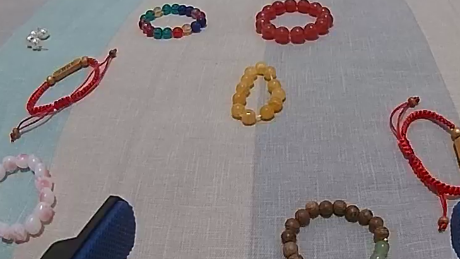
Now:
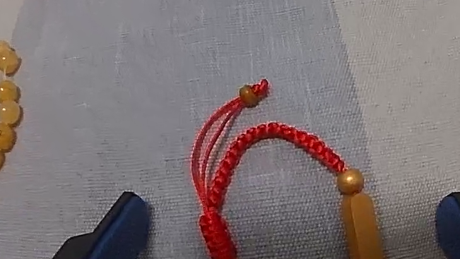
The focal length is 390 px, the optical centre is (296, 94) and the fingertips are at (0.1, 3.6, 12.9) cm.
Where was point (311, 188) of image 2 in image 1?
[440, 136]
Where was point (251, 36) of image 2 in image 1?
[406, 82]
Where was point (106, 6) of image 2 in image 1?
[327, 60]
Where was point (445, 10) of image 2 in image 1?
out of view
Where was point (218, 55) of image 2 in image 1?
[393, 87]
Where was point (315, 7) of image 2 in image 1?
[433, 75]
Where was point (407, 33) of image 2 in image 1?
out of view
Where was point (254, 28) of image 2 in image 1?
[407, 80]
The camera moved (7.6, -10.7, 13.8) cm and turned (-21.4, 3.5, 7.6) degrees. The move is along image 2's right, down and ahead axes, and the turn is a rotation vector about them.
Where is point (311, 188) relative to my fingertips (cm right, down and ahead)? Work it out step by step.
In image 1: (440, 136)
Lens distortion: small
Corrected for the turn = (440, 136) rotated by (21.4, -3.5, -7.6) degrees = (413, -30)
Shift in y = -30 - 188 = -218 px
Pixels from centre = -30 - 94 = -124 px
Depth = (focal length * move down - pixels from centre * move ahead) / shift = (390 * (-10.7) - (-124) * 13.8) / (-218) = (-4173 - (-1711.2)) / (-218) = -2461.8 / (-218) = 11.3 cm
Right of the camera = (x - centre x) * depth / focal length = (311 - 296) * 11.3 / 390 = 0.4 cm
Down from the camera = (y - centre y) * depth / focal length = (188 - 94) * 11.3 / 390 = 2.7 cm
From the fingertips = (right, down, depth) - fingertips = (0.4, 2.7, 11.3) - (0.1, 3.6, 12.9) = (0.3, -0.9, -1.6) cm
Would closing now pinch that exact spot? maybe
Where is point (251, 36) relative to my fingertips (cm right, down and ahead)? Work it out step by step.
In image 1: (406, 82)
Lens distortion: small
Corrected for the turn = (406, 82) rotated by (21.4, -3.5, -7.6) degrees = (377, -86)
Shift in x = 377 - 251 = 126 px
Pixels from centre = 377 - 296 = 81 px
Depth = (focal length * move right - pixels from centre * move ahead) / shift = (390 * 7.6 - 81 * 13.8) / 126 = (2964 - 1117.8) / 126 = 1846.2 / 126 = 14.7 cm
Right of the camera = (x - centre x) * depth / focal length = (251 - 296) * 14.7 / 390 = -1.7 cm
Down from the camera = (y - centre y) * depth / focal length = (36 - 94) * 14.7 / 390 = -2.2 cm
From the fingertips = (right, down, depth) - fingertips = (-1.7, -2.2, 14.7) - (0.1, 3.6, 12.9) = (-1.8, -5.8, 1.8) cm
Would closing now pinch that exact spot? no
